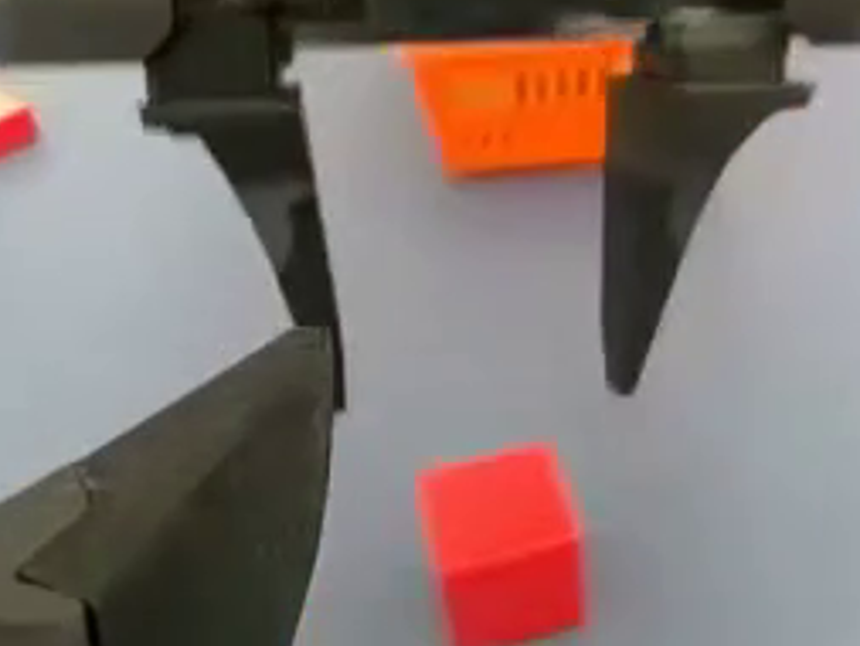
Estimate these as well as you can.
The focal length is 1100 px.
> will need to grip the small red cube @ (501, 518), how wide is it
3.2 cm
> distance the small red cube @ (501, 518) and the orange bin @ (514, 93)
17.9 cm
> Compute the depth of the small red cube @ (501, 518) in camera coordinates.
23.5 cm
